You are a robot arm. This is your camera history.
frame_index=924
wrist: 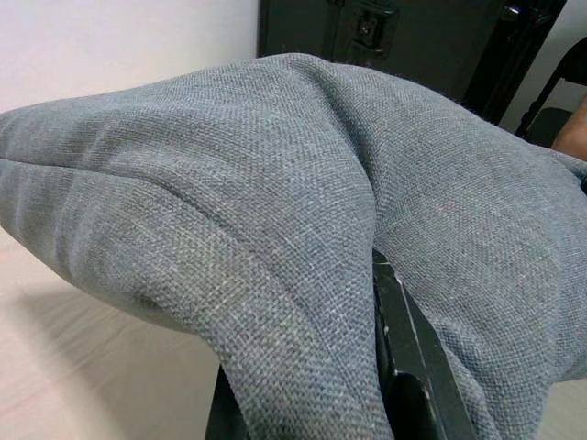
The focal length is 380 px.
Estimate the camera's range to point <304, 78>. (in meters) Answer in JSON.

{"result_m": 0.121}

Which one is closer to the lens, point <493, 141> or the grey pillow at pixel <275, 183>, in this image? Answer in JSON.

{"result": "grey pillow at pixel <275, 183>"}

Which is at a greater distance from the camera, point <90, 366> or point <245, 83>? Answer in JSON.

{"result": "point <90, 366>"}

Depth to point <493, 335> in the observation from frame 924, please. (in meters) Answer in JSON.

{"result_m": 0.082}

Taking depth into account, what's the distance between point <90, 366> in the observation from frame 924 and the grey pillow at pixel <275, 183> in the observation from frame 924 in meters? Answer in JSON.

{"result_m": 0.471}

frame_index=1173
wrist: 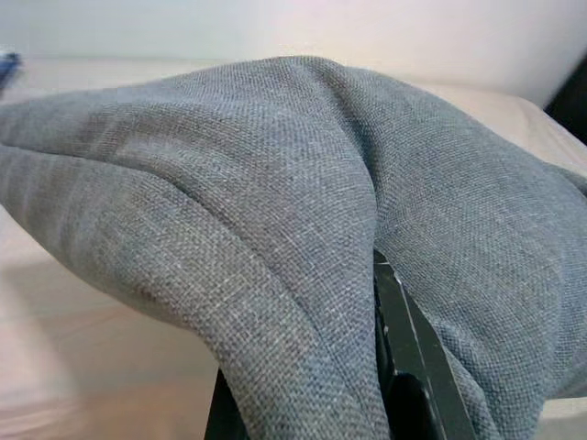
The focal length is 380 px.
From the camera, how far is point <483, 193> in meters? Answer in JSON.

{"result_m": 0.117}

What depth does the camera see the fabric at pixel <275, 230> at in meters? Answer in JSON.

{"result_m": 0.069}

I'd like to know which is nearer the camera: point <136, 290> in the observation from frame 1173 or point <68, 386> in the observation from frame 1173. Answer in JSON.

{"result": "point <136, 290> in the observation from frame 1173"}

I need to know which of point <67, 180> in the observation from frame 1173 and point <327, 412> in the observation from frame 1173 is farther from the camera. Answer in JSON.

{"result": "point <67, 180> in the observation from frame 1173"}

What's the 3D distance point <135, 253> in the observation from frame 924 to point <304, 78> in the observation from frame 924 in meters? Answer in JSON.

{"result_m": 0.081}

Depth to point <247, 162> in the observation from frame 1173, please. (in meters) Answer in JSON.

{"result_m": 0.079}

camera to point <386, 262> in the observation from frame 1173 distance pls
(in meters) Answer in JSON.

{"result_m": 0.085}

